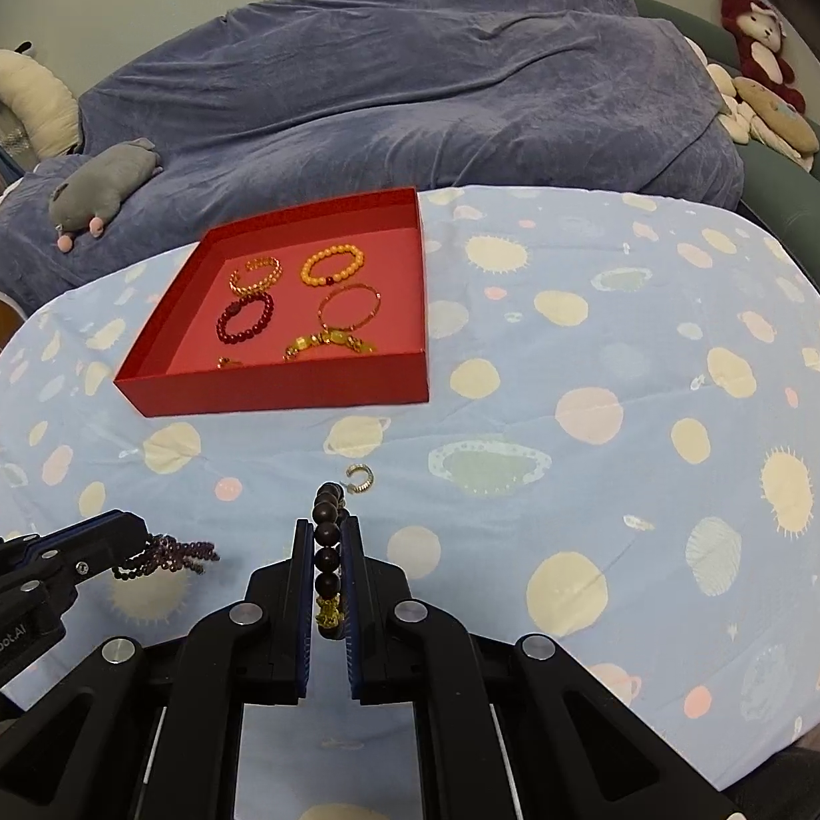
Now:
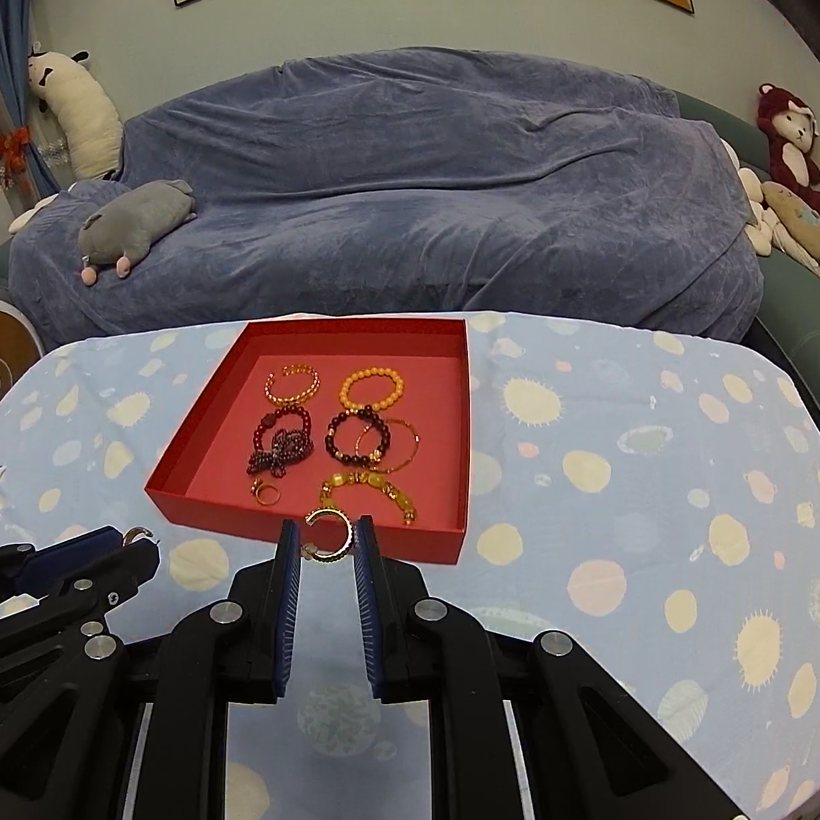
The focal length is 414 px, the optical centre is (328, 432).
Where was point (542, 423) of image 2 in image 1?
[508, 270]
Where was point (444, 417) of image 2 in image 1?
[406, 276]
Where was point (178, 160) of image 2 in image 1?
[137, 121]
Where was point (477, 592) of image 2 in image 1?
[454, 426]
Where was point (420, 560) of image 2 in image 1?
[389, 403]
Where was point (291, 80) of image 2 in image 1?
[237, 26]
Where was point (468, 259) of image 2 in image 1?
[433, 160]
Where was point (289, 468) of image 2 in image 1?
[254, 342]
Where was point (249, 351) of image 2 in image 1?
[212, 255]
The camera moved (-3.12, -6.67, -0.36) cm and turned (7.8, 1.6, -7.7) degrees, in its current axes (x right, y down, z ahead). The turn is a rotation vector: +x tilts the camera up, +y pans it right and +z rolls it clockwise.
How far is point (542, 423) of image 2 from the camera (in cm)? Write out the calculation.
Match in image 1: (508, 270)
Lens distortion: too large to triangulate
Depth by eye ≈ 33.9 cm
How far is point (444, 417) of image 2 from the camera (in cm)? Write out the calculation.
Match in image 1: (406, 276)
Lens distortion: too large to triangulate
Depth by eye ≈ 36.3 cm
